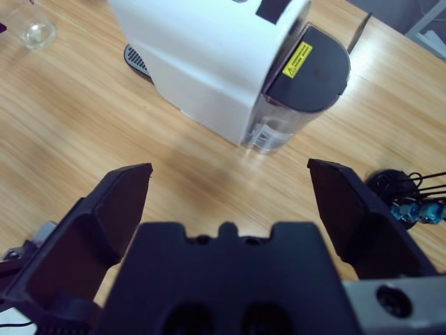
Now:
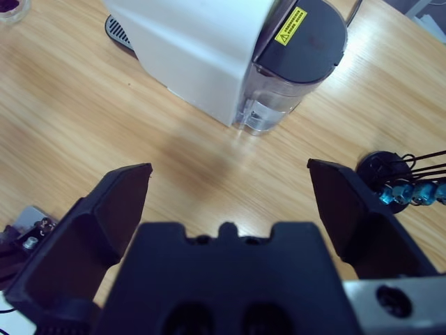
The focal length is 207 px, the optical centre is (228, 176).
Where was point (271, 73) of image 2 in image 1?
[279, 103]
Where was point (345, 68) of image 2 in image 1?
[349, 89]
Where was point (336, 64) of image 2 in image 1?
[340, 93]
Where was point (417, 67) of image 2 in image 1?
[420, 87]
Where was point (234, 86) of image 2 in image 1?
[244, 112]
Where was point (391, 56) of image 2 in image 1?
[394, 77]
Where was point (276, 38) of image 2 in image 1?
[283, 71]
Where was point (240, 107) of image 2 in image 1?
[249, 129]
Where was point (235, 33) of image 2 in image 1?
[247, 69]
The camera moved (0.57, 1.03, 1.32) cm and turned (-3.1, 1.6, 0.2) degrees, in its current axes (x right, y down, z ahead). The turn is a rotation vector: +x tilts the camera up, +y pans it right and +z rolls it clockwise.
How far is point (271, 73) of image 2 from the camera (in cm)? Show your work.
In image 1: (279, 103)
Lens distortion: small
With the camera's turn undone = (279, 103) rotated by (3.1, -1.6, -0.2) degrees = (274, 91)
Disparity in y = 91 - 73 = 18 px
Pixels from centre = 91 - 176 = -85 px
Depth = (focal length × move down - pixels from centre × move ahead) / disparity = (207 × 1.03 - (-85) × 1.32) / 18 = (213.21 - (-112.2)) / 18 = 325.41 / 18 = 18.1 cm
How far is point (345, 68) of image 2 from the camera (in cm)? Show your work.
In image 1: (349, 89)
Lens distortion: small
With the camera's turn undone = (349, 89) rotated by (3.1, -1.6, -0.2) degrees = (344, 77)
Disparity in y = 77 - 68 = 9 px, too small to triangulate
Estimated depth ≈ 38.8 cm
